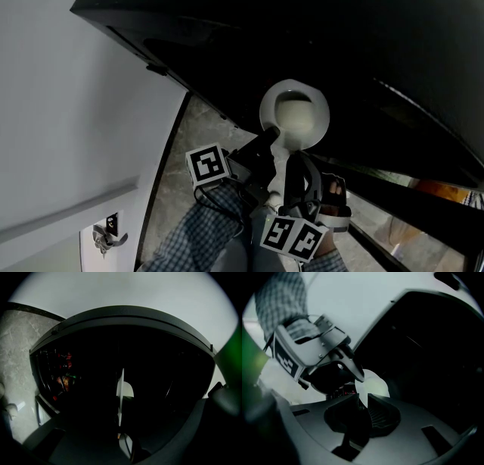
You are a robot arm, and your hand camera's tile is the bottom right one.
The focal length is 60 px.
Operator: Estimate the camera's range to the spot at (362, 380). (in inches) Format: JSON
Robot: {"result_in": 5.4}
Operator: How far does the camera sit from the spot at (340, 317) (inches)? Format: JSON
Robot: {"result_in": 11.6}
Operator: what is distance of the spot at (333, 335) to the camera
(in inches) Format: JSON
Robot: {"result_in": 3.5}
